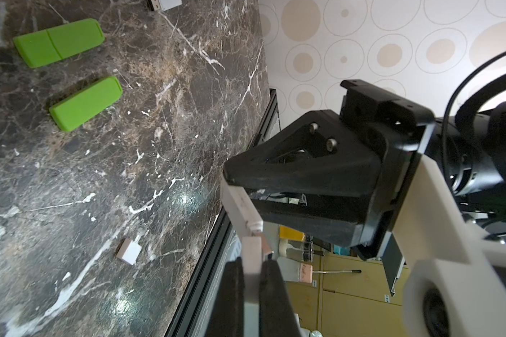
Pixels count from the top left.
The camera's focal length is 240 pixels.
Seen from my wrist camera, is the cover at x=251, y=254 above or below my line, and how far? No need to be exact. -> 9 millimeters up
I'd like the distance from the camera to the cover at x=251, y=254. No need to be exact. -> 92 millimeters
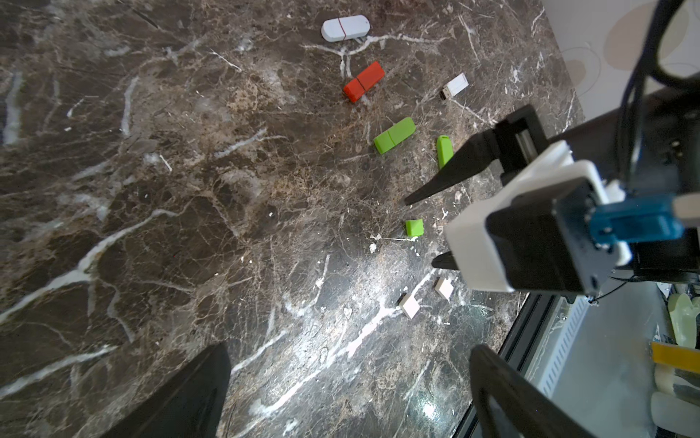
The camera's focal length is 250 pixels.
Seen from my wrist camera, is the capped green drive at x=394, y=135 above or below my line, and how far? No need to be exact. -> 44 millimeters up
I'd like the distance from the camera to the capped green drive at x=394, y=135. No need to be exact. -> 266 millimeters
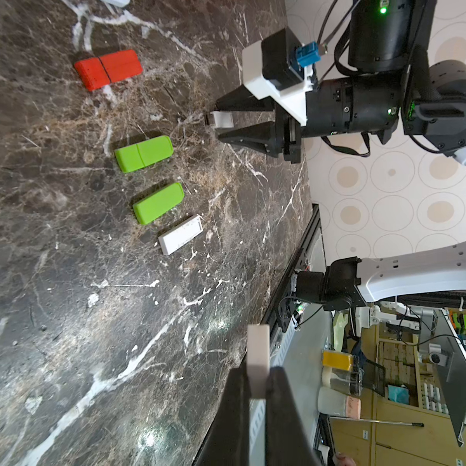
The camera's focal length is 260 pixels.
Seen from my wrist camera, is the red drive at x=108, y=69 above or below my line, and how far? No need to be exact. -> 102 millimeters up
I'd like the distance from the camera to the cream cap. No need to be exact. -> 90 millimeters
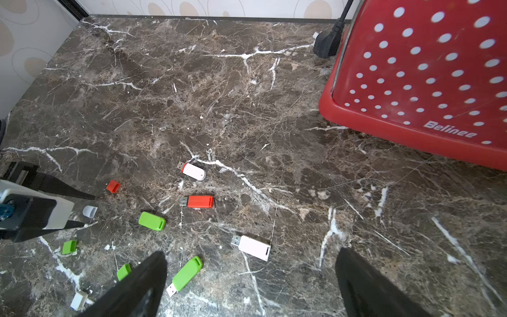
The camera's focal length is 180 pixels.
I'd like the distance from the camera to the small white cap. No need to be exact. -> 261 millimeters
